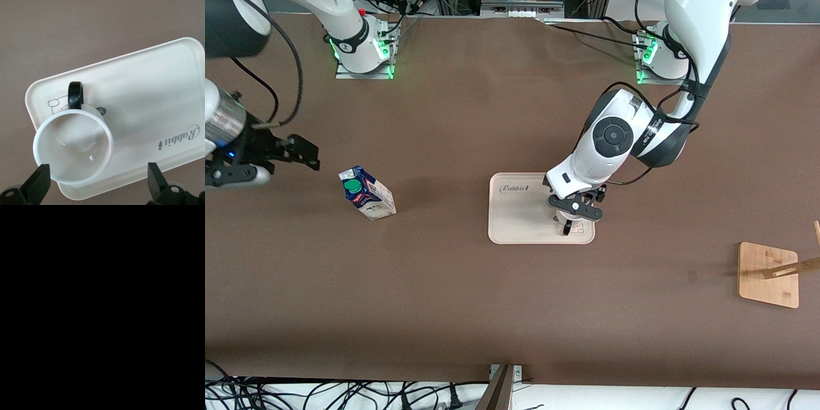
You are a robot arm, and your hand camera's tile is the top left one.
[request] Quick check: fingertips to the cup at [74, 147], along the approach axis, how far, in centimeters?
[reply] 12.0 centimeters
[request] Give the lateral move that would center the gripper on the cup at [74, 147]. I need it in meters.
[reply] left 0.052 meters
